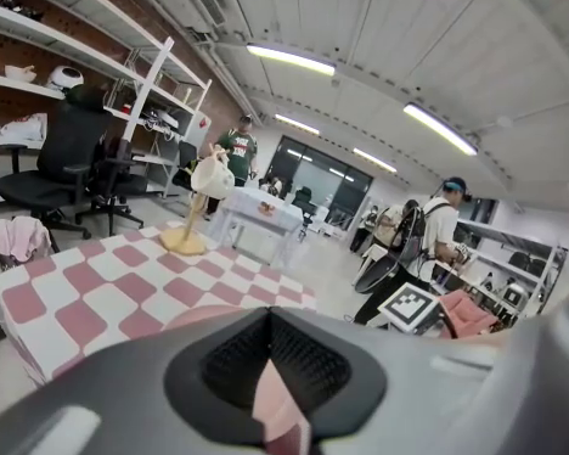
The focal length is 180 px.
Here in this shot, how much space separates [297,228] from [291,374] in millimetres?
1288

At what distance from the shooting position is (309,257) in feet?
10.732

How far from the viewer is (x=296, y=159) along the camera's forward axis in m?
4.876

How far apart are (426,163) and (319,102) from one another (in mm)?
2801

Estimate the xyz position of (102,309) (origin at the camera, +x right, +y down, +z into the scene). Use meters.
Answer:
(-0.318, 0.152, 0.221)

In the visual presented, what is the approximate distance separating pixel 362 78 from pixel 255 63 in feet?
6.604

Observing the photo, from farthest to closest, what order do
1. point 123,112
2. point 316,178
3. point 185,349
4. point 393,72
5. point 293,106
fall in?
1. point 316,178
2. point 293,106
3. point 393,72
4. point 123,112
5. point 185,349

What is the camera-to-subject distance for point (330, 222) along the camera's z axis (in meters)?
5.232

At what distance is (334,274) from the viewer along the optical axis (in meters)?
3.026

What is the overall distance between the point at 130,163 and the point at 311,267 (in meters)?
2.670

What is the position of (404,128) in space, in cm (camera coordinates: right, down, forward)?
(222.3, -177.3, 284.0)

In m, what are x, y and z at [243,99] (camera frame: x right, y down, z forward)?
(-0.896, -3.018, 3.687)

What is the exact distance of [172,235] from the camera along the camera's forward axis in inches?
21.38

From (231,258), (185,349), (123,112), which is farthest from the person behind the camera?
(123,112)

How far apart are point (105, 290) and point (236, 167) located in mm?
2364

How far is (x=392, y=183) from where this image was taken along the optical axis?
16.034 feet

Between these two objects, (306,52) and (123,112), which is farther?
(306,52)

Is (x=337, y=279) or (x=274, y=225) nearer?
(x=274, y=225)

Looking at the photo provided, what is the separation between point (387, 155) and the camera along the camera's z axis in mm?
4041

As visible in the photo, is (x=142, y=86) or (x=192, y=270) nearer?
(x=192, y=270)

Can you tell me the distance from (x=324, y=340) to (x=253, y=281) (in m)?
0.521

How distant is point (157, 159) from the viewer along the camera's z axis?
6.678 feet

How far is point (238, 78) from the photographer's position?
3.437 m
